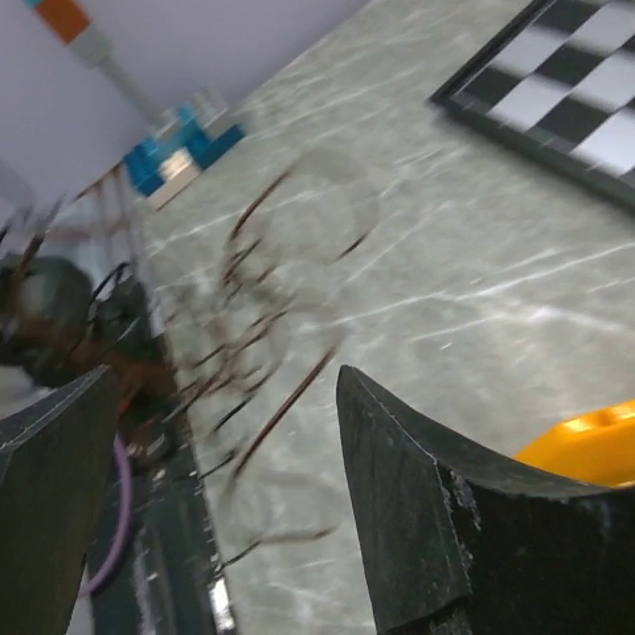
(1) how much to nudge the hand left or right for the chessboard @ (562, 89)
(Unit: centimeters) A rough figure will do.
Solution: It comes to 22 cm to the right.
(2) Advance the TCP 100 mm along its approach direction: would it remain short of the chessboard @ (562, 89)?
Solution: Yes.
